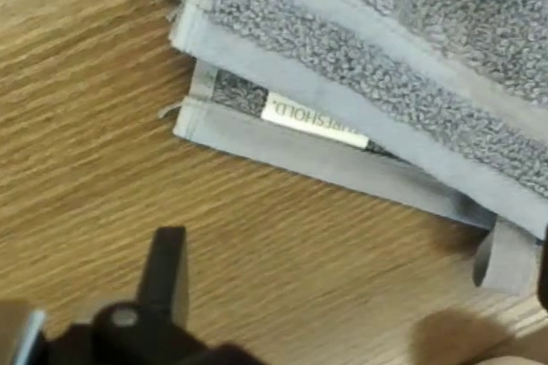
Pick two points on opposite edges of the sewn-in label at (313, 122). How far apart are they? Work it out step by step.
True size ~ 4.1 cm
Edge pixels: (264, 104), (368, 143)
Size in the image = sqrt((368 - 264)**2 + (143 - 104)**2) = 111 px
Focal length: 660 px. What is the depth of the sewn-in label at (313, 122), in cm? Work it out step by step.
Distance from the camera = focal length * true size / size in the image = 660 * 4.1 / 111 = 24.4 cm
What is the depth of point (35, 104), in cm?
22.3
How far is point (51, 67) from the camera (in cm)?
22.1
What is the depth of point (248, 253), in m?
0.246
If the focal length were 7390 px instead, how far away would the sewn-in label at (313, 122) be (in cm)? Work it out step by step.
Distance from the camera = focal length * true size / size in the image = 7390 * 4.1 / 111 = 273.0 cm
